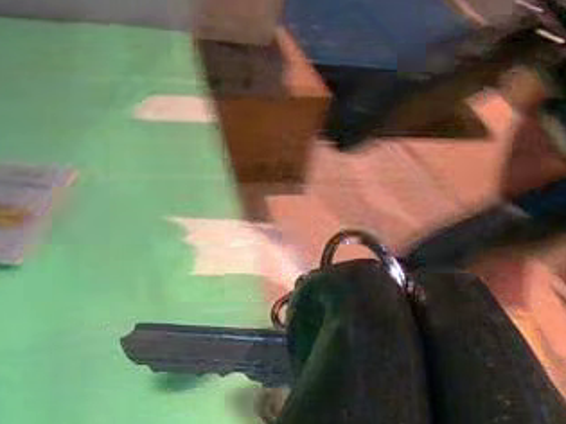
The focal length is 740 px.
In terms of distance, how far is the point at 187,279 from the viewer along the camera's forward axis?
365mm

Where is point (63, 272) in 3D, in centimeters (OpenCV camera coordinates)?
(-10.3, 2.9, 35.7)

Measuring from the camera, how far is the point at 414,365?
7.1 centimetres

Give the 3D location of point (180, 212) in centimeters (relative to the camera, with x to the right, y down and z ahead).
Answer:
(-5.5, 0.1, 40.8)

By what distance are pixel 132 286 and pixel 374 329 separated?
29.4 centimetres

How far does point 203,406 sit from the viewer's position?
1.003 feet

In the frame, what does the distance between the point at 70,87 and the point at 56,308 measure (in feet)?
0.685

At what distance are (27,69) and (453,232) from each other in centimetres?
38.5

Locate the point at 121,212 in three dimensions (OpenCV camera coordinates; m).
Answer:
(-0.085, 0.001, 0.400)

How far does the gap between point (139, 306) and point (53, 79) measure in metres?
0.224

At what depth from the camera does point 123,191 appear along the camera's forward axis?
415 millimetres

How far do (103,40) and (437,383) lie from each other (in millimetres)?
533

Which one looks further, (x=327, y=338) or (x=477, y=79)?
(x=477, y=79)

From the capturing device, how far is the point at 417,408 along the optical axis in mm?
66

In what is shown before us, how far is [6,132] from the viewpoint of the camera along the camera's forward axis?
1.461 ft

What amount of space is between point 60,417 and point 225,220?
14.9 cm

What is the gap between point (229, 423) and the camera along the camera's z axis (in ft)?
0.990

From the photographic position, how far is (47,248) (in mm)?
368

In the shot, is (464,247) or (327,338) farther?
(464,247)

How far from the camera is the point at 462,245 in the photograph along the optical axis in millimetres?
207
